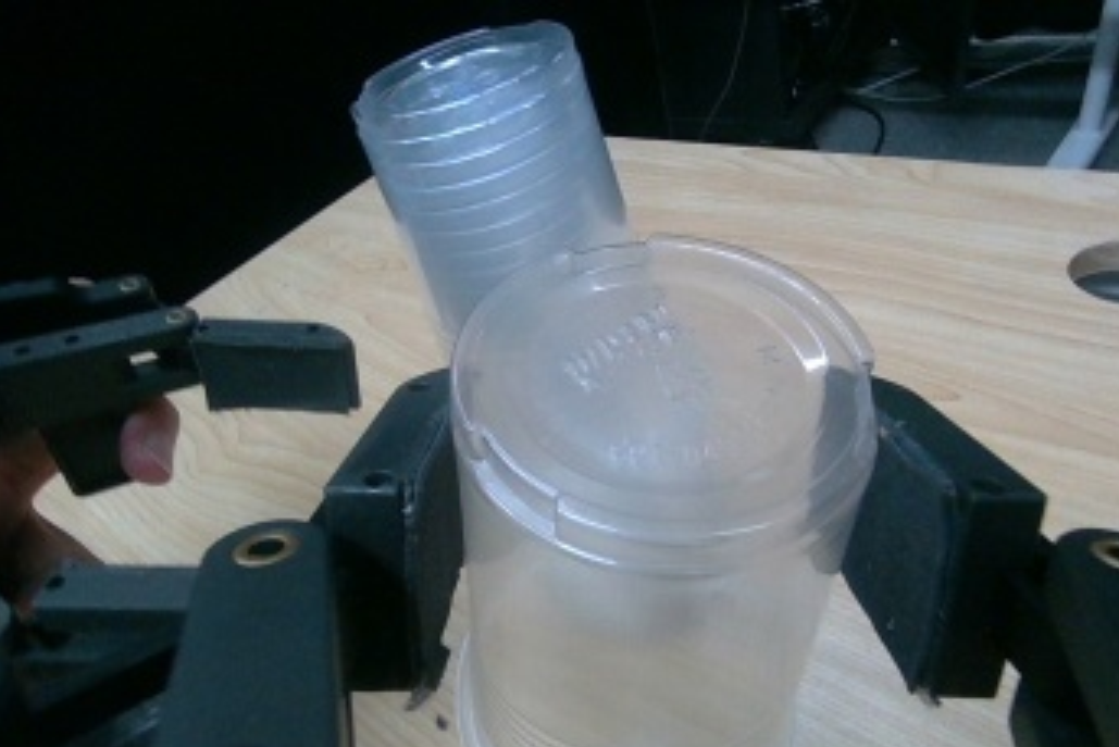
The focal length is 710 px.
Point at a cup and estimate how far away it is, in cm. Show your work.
Position in the image: (667, 415)
Edge pixels: (464, 510), (853, 510)
Size in the image = 853 - 464 = 389 px
Real size ≈ 4.4 cm
Distance from the camera = focal length * real size / size in the image = 710 * 4.4 / 389 = 8.0 cm
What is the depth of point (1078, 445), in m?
0.255
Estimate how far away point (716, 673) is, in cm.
8.4
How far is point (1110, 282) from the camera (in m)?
0.328
